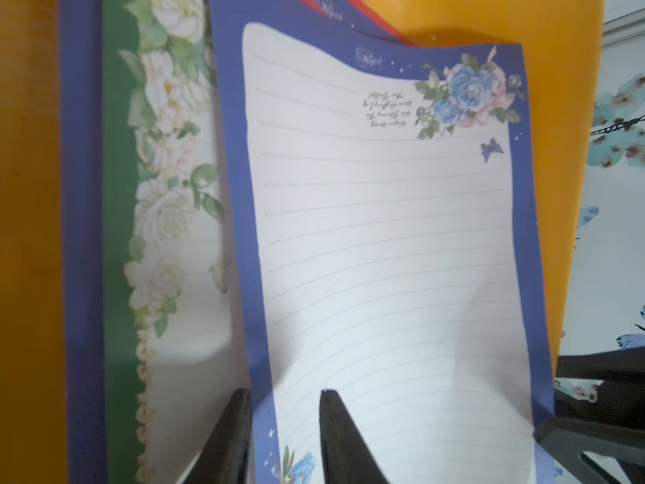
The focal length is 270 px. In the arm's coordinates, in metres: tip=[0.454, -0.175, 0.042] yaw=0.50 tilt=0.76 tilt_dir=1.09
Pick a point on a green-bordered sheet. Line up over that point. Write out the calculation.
Green-bordered sheet: at (119, 209)
Spot straight below the gripper: (276, 393)
Offset right in the image ≈ -0.046 m
Offset up in the image ≈ 0.062 m
Image right, in the arm's axes = (cos(yaw), sin(yaw)) = (cos(0.50), sin(0.50)) = (0.878, 0.479)
Image up, in the arm's axes = (-sin(yaw), cos(yaw)) = (-0.479, 0.878)
Move = offset right × image right + offset up × image up = -0.046 × (0.878, 0.479) + 0.062 × (-0.479, 0.878) = (-0.070, 0.032) m
Target = tip + move = (0.454, -0.175) + (-0.070, 0.032) = (0.384, -0.143) m
Distance to move = √((-0.070)² + 0.032²) = 0.077 m
Lined up before moving (within 0.02 m)? 0.077 ≥ 0.02, so no
